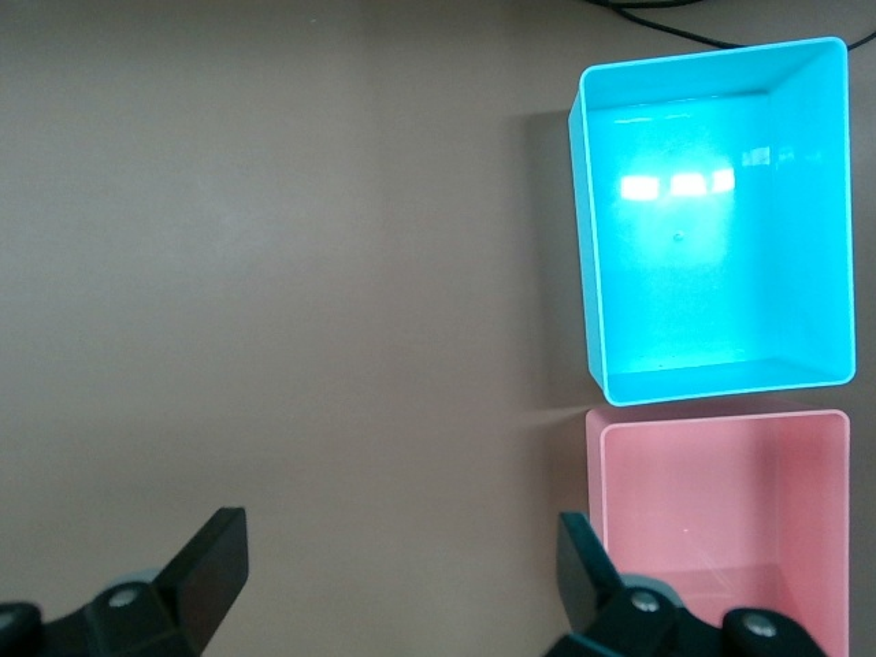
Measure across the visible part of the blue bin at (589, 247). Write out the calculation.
Real size ≈ 32.1 cm
Opposite edges: (704, 52), (733, 393)
Apparent size = √((733 - 704)² + (393 - 52)²) = 342 px
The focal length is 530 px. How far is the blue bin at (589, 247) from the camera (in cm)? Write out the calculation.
Distance = focal length · real size / apparent size = 530 · 32.1 / 342 = 49.7 cm
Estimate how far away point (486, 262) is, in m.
0.594
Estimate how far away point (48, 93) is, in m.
0.593
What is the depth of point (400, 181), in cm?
58.9
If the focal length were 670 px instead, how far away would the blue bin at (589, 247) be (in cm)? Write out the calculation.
Distance = focal length · real size / apparent size = 670 · 32.1 / 342 = 62.9 cm
